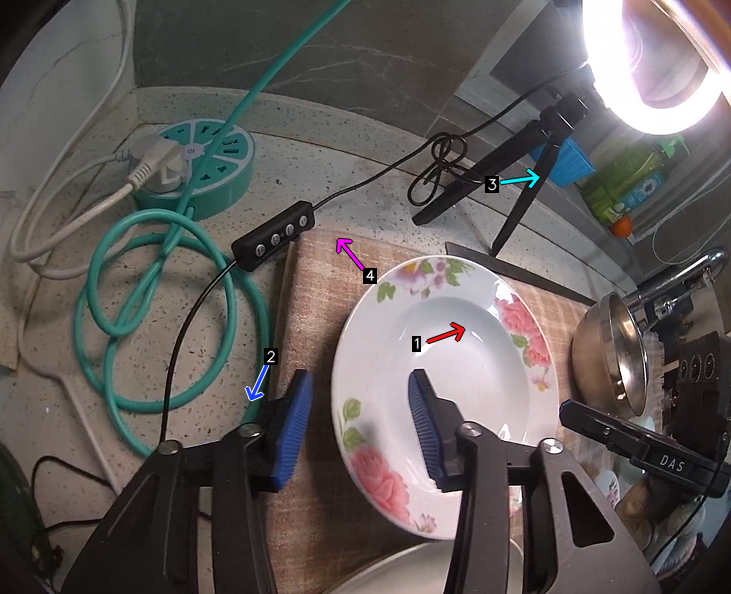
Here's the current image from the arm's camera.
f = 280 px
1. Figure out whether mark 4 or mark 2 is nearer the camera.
mark 2
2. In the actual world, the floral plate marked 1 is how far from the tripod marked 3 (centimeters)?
17
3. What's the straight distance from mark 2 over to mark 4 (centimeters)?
12
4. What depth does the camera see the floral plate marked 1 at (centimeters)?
19
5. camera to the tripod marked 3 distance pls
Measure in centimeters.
21
